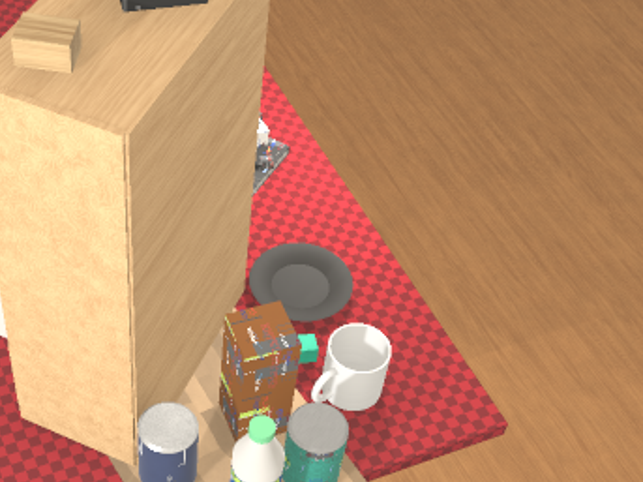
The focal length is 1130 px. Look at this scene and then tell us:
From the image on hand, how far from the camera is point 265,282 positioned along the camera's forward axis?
1.641m

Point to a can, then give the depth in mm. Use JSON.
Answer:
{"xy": [167, 449], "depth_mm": 1310}

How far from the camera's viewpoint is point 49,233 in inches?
45.19

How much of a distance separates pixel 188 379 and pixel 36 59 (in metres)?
0.584

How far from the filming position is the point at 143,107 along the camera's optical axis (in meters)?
1.039

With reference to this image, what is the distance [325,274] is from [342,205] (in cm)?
15.3

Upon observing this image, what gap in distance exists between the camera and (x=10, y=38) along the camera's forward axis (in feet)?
3.571

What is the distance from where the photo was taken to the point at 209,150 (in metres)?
1.253

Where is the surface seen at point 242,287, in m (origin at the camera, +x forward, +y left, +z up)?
(1.621, 0.113, -0.067)

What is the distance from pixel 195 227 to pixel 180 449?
0.262 meters

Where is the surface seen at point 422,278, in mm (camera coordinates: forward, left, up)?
(2878, -252, -95)

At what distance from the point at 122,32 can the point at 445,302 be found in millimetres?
1826

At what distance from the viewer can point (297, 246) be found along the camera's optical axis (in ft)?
5.540

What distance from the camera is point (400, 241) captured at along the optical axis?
9.709 ft

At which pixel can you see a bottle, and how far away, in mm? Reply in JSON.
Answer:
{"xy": [255, 477], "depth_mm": 1269}

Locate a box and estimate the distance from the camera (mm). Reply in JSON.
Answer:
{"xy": [257, 366], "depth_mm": 1338}

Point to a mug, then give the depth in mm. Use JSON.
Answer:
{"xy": [357, 355], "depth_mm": 1553}

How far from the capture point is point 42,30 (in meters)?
1.050
